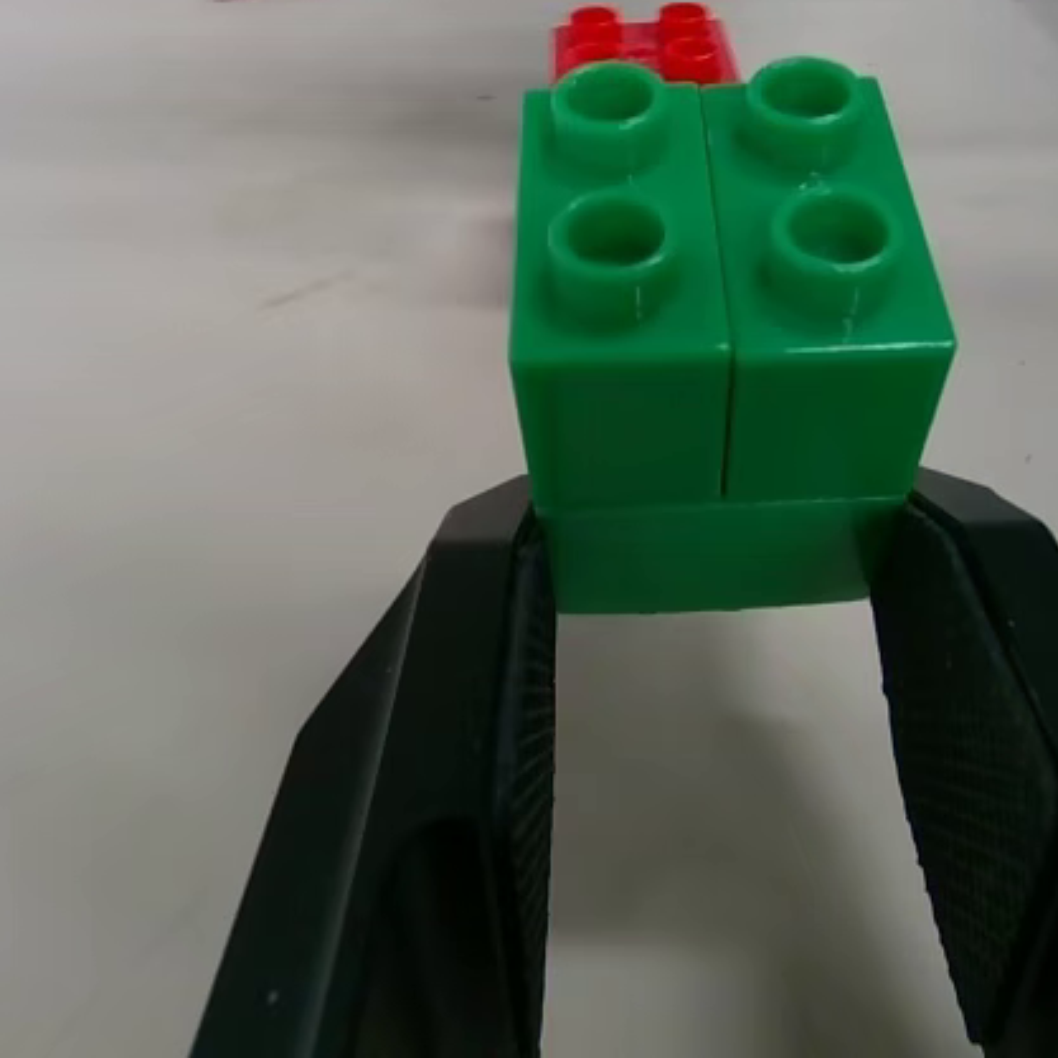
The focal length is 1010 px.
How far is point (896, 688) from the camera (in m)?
0.088
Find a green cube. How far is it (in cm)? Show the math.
Position in the image: (716, 328)
Edge pixels: (511, 334), (944, 302)
Apparent size = √((944 − 511)² + (334 − 302)²) = 434 px
Real size ≈ 3.3 cm
Distance = focal length × real size ÷ apparent size = 1010 × 3.3 ÷ 434 = 7.7 cm
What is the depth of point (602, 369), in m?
0.075
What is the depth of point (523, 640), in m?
0.073
